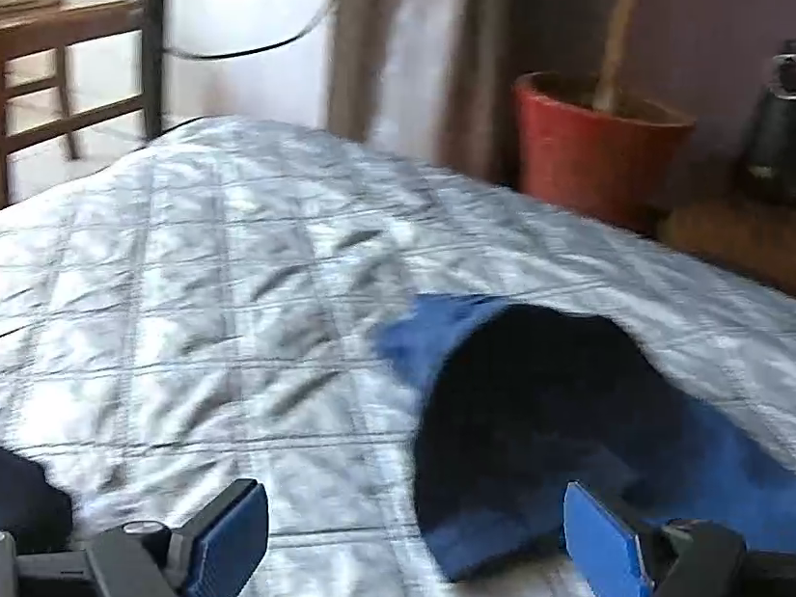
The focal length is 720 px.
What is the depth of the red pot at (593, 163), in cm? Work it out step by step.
True span ≈ 21.3 cm
Edge pixels: (518, 123), (665, 175)
Span in pixels = √((665 − 518)² + (175 − 123)²) = 156 px
Distance = focal length × true span ÷ span in pixels = 720 × 21.3 ÷ 156 = 98.3 cm
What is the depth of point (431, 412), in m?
0.258
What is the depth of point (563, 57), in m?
1.187
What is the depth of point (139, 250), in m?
0.396
